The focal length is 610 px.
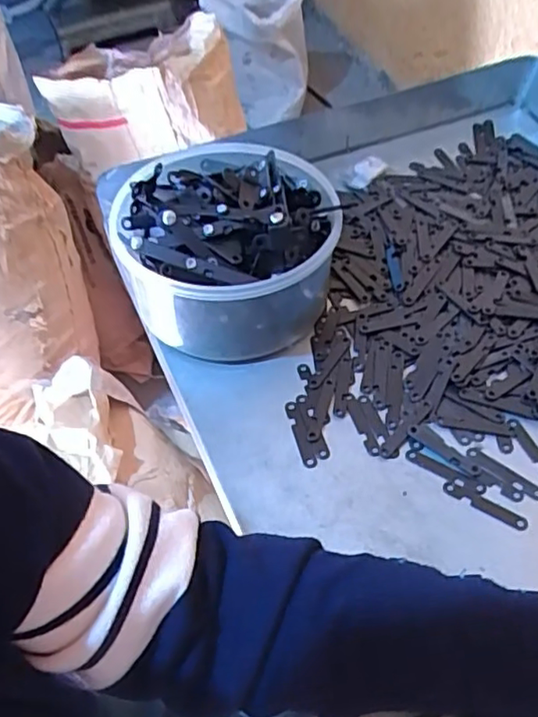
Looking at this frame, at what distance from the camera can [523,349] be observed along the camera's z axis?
42.8 cm

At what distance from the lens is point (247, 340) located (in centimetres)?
42.7

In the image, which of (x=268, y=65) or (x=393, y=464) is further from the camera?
(x=268, y=65)

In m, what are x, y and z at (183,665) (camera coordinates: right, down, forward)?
(-0.038, 0.136, 0.244)

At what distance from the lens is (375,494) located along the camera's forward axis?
0.360m

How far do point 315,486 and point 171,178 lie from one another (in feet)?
0.733

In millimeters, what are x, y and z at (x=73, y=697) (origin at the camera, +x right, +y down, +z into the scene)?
(-94, 162, 261)

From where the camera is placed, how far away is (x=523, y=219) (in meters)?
0.527

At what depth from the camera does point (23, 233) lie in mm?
1103

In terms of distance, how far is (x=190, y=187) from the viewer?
0.436 meters

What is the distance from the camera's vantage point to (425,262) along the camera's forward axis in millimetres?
492

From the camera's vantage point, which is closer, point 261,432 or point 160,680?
point 160,680

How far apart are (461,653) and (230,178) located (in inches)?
12.86

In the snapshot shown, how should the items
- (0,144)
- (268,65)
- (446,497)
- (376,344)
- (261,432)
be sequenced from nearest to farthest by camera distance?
(446,497), (261,432), (376,344), (0,144), (268,65)

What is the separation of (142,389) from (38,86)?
2.100ft

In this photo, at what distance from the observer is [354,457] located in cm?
38.0

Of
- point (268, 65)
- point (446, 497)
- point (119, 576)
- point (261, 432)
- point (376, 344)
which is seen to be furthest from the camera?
point (268, 65)

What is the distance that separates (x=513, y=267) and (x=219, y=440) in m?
0.263

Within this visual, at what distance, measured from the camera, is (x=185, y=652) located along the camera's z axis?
24.4cm

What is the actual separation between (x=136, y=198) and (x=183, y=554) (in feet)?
0.854

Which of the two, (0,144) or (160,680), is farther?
(0,144)

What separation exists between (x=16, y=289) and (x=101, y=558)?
0.969 metres

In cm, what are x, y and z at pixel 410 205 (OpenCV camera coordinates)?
(11.7, -11.6, 54.7)
